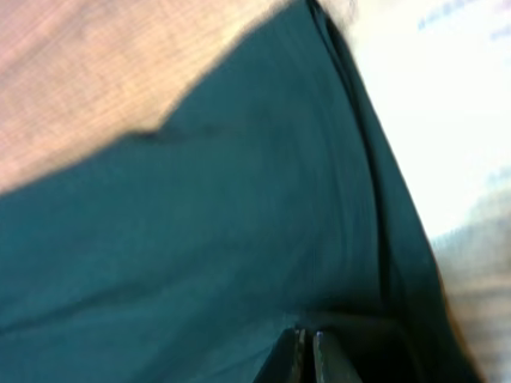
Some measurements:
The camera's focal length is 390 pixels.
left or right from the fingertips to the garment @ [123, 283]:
Left
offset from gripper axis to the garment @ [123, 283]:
Left 11.3 cm, down 6.8 cm
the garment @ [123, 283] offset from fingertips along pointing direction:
12.4 cm
